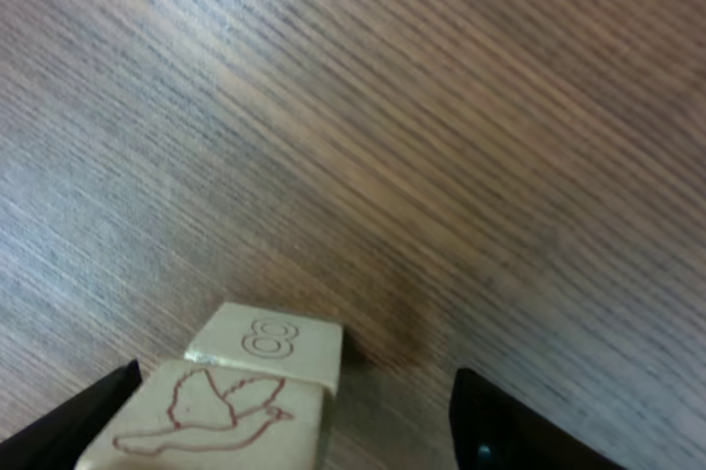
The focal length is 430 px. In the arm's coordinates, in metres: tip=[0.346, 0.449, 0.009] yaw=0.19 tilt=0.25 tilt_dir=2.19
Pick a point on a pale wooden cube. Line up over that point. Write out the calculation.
Pale wooden cube: at (251, 338)
Where the gripper would land: (303, 350)
Gap right in the picture ≈ -0.010 m
Gap up in the picture ≈ 0.010 m
Picture right, in the arm's axes = (cos(yaw), sin(yaw)) = (cos(0.19), sin(0.19)) = (0.982, 0.189)
Picture up, in the arm's axes = (-sin(yaw), cos(yaw)) = (-0.189, 0.982)
Move = gap right * picture right + gap up * picture up = -0.010 * (0.982, 0.189) + 0.010 * (-0.189, 0.982) = (-0.012, 0.008) m
New position = tip + move = (0.346, 0.449) + (-0.012, 0.008) = (0.334, 0.457) m
Length of the move = sqrt((-0.012)^2 + 0.008^2) = 0.014 m
Lined up before moving (within 0.02 m)? 0.014 < 0.02, so yes
